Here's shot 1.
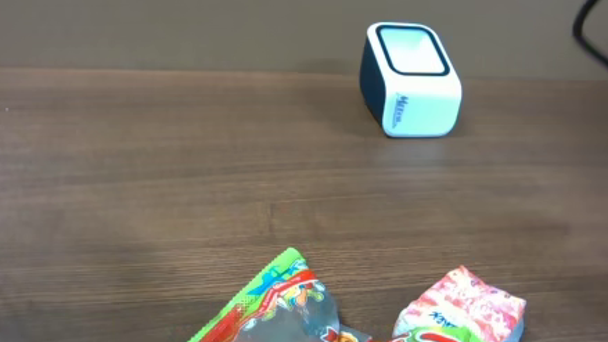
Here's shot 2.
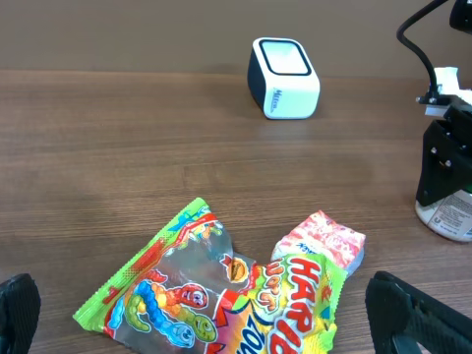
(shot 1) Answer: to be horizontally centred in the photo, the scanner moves left.
